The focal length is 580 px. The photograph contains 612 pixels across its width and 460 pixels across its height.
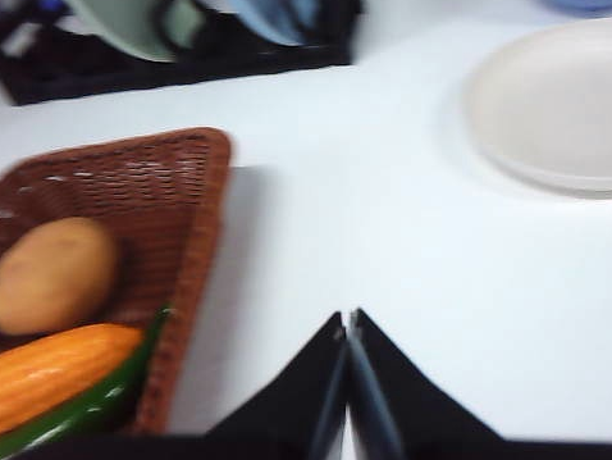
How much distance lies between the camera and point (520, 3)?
581mm

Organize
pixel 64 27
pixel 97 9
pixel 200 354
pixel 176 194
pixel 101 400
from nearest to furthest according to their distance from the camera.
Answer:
pixel 101 400 < pixel 200 354 < pixel 176 194 < pixel 97 9 < pixel 64 27

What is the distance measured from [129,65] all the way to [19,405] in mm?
422

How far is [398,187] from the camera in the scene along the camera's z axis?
17.42 inches

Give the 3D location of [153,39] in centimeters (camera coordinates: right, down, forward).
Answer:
(-16.2, -20.3, 62.4)

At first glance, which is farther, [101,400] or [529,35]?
[529,35]

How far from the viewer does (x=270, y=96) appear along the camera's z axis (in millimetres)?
580

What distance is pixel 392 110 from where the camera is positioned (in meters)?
0.51

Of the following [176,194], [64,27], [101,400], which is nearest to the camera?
[101,400]

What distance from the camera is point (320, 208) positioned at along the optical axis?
45.0 centimetres

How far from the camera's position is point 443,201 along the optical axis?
41.9 centimetres

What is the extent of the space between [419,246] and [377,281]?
0.04 m

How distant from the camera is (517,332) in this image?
33.2 centimetres

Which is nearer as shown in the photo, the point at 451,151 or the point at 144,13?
the point at 451,151

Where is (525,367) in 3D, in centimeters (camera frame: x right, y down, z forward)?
(12.3, 7.7, 31.7)

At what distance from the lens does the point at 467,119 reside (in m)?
0.44

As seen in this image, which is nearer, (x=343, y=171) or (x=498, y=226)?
(x=498, y=226)

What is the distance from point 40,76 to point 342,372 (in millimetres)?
682

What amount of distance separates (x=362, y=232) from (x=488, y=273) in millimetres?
97

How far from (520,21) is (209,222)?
38.6 centimetres

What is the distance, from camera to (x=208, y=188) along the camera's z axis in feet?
1.29

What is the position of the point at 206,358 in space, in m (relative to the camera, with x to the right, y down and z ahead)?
(-0.063, 0.082, 0.380)

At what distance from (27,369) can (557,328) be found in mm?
299
